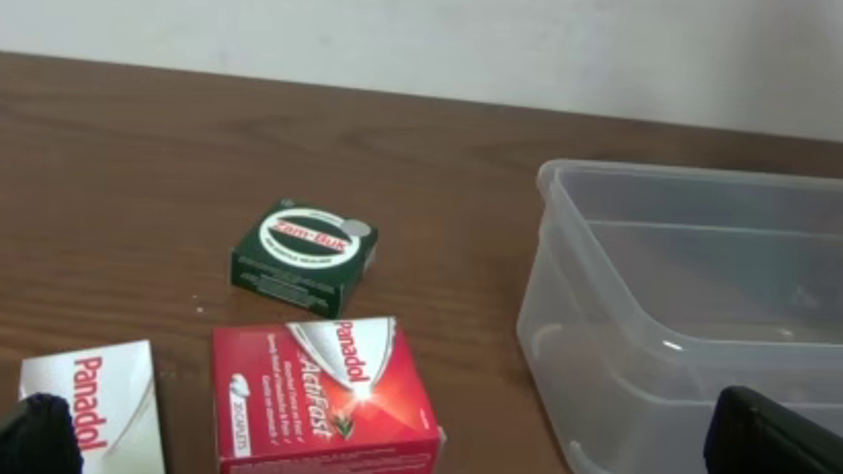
Input: how much do we translate the arm in the plane at right angles to the fingers to target the red box at (327,427)
Output: left by 1.9 centimeters; down by 12.6 centimeters
Input: How far forward, along the gripper's axis, is the green box at (304,253) from the tips of the jaws?
Output: approximately 23.8 centimeters
Input: To get my fingers lined up with the green box at (304,253), which way and how far do I move sideways?
Output: left by 3.9 centimeters
Input: Straight-line distance, gripper fingertips to the white box at (99,376)?
Output: approximately 20.9 centimeters
